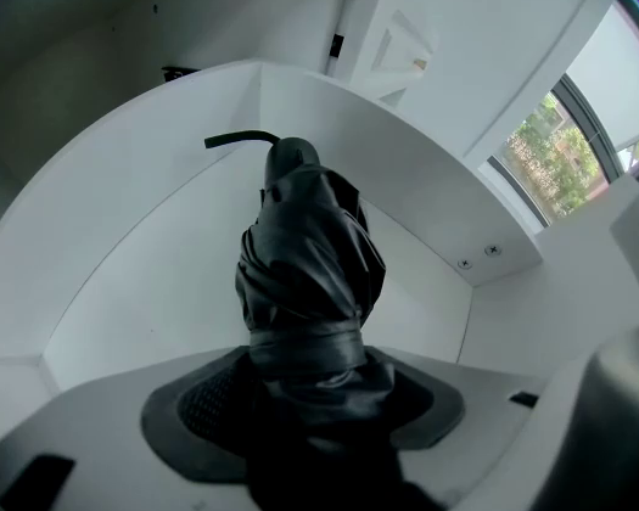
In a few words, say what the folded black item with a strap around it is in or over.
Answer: a white drawer-like compartment
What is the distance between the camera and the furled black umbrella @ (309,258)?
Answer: 8.9 cm.
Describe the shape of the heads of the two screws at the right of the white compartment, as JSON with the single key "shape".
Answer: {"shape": "round"}
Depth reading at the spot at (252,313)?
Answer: 9.2 cm.
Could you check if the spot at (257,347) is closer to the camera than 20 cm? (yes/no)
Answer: Yes.
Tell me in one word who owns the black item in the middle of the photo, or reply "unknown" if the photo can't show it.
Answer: unknown
